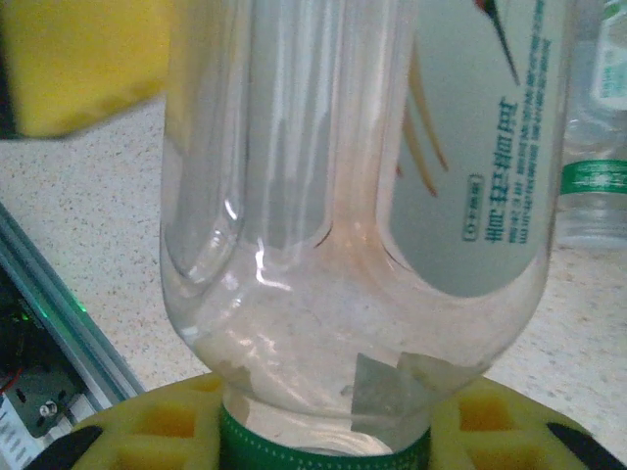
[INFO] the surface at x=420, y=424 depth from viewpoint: 0.064 meters
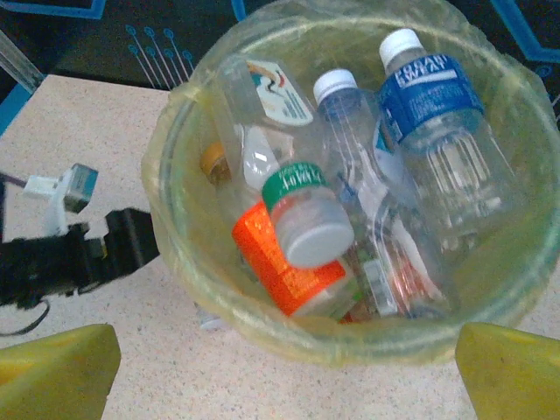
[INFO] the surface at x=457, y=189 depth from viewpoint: 0.219 meters
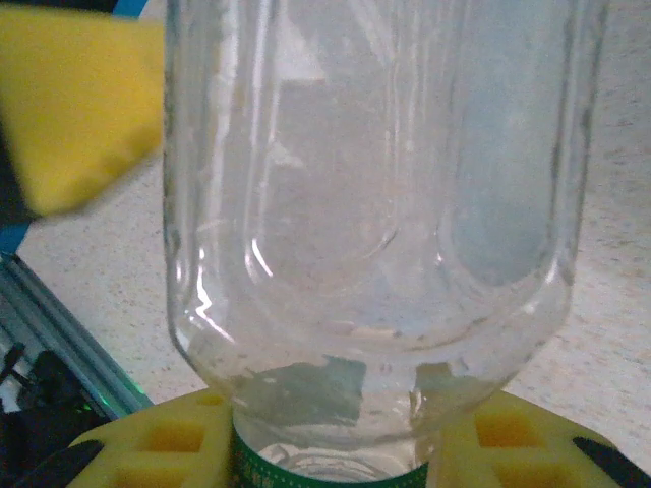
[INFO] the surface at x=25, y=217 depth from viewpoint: 0.112 meters
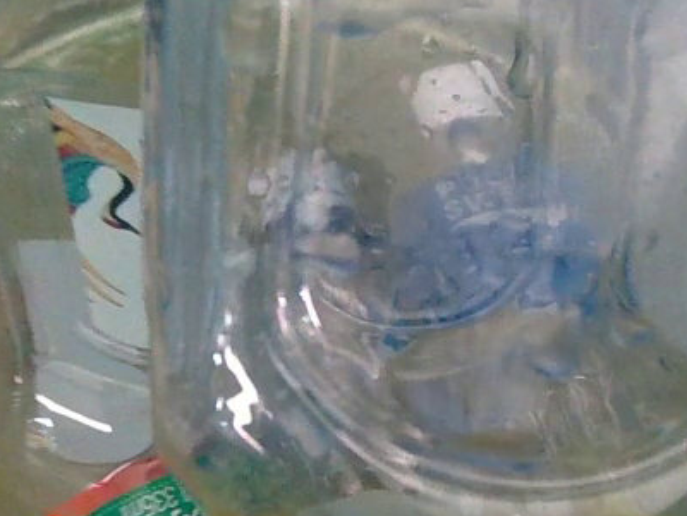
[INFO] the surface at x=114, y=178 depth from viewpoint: 0.172 meters
